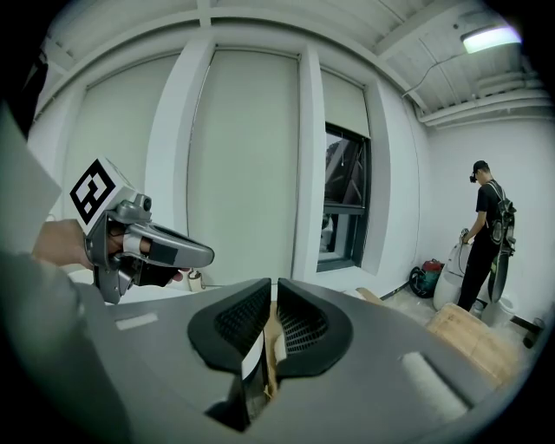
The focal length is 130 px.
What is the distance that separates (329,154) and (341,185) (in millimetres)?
353

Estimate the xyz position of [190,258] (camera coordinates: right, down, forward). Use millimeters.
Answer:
(-105, 52, 139)

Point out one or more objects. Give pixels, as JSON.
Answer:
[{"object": "person", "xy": [485, 234]}, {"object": "dark-framed window", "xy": [345, 195]}]

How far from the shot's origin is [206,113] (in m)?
0.725

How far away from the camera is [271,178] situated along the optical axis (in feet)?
2.956

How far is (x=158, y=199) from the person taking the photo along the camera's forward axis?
0.605 m

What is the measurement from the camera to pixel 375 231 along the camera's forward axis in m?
1.135

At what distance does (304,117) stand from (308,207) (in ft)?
2.231

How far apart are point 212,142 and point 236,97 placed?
410 millimetres

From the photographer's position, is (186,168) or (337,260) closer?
(186,168)

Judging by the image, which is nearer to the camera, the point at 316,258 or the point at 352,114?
the point at 316,258

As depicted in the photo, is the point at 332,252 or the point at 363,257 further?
the point at 332,252

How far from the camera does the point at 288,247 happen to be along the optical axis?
993 millimetres

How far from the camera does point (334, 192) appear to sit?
131.3 cm

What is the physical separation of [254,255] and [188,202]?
0.595 meters

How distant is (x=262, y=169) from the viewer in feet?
2.879

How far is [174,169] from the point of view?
613 millimetres

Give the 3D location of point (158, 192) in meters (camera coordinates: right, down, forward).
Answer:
(-0.686, -0.141, 0.599)
